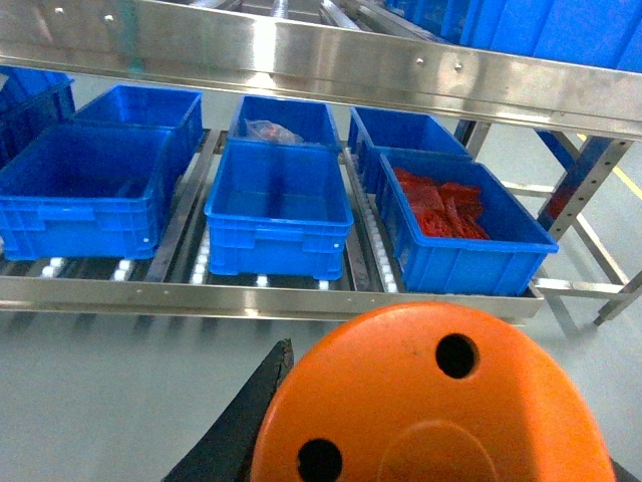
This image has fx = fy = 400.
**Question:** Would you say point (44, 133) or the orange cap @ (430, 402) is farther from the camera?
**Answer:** point (44, 133)

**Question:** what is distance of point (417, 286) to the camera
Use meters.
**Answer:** 0.989

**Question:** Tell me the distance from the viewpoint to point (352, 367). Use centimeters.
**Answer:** 7.1

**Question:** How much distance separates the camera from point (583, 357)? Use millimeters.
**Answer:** 1248

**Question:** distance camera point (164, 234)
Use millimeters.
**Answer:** 1020

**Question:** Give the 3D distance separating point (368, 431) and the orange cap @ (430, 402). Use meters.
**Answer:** 0.012

